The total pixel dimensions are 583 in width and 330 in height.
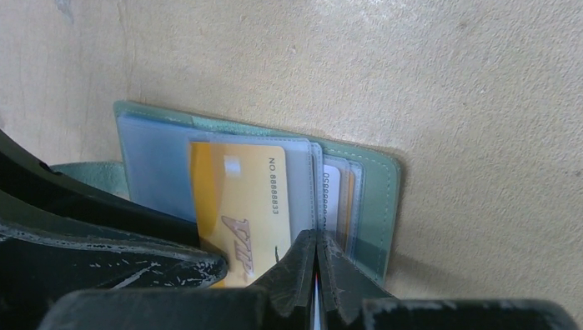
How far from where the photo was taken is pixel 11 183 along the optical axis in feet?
0.47

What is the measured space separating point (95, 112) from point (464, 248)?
0.701ft

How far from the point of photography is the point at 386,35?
0.12 metres

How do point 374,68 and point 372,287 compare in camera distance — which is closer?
point 372,287

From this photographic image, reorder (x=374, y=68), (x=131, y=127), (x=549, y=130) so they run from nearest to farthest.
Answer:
1. (x=549, y=130)
2. (x=374, y=68)
3. (x=131, y=127)

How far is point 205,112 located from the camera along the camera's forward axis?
17.6 cm

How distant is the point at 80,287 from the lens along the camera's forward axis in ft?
0.48

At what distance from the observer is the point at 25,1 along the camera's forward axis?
0.23 m

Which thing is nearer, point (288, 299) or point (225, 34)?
point (288, 299)

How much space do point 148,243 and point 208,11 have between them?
0.330ft

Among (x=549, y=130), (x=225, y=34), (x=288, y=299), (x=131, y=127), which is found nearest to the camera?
(x=288, y=299)

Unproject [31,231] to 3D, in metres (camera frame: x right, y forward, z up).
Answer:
(-0.086, 0.126, -0.022)

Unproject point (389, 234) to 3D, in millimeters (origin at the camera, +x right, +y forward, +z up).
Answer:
(39, 139, -27)

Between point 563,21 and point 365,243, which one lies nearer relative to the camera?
point 563,21

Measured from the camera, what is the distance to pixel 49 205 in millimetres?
149

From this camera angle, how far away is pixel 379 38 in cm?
12.2

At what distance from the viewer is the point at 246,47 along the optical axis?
6.01 inches

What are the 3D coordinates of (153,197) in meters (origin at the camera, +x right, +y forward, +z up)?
(-0.075, 0.206, -0.018)

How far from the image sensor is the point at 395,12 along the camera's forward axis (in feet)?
0.38

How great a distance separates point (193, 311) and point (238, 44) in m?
0.14

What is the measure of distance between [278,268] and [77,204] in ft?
0.34

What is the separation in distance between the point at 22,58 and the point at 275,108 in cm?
20.1

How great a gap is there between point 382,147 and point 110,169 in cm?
16.9
